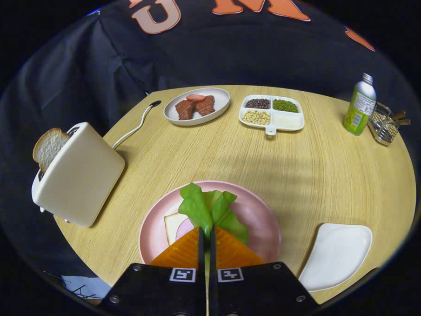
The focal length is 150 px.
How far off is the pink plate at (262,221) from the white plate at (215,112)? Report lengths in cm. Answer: 30.1
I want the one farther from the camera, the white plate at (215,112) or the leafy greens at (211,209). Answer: white plate
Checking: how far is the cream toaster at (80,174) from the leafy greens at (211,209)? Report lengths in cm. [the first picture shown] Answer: 26.3
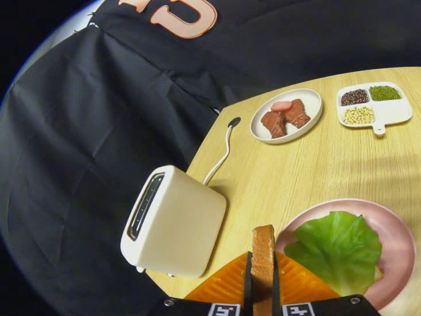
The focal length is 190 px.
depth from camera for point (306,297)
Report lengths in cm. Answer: 5.9
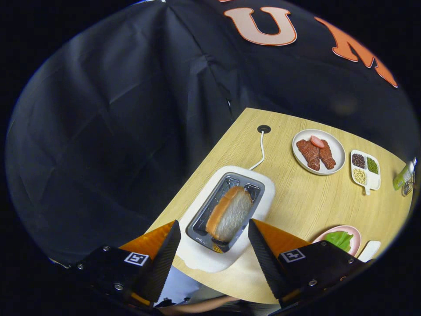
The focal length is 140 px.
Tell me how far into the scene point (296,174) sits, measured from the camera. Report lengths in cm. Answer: 38.6
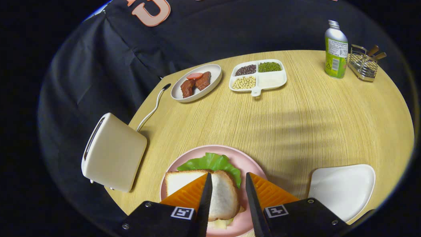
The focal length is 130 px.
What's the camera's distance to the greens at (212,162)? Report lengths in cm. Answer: 21.8
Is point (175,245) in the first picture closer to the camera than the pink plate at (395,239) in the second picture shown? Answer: yes
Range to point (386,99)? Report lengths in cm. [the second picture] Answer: 24.4
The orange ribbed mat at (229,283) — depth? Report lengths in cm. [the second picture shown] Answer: 8.7
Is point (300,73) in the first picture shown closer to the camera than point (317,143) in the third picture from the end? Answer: no
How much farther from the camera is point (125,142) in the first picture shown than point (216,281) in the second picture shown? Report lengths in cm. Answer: 34.5
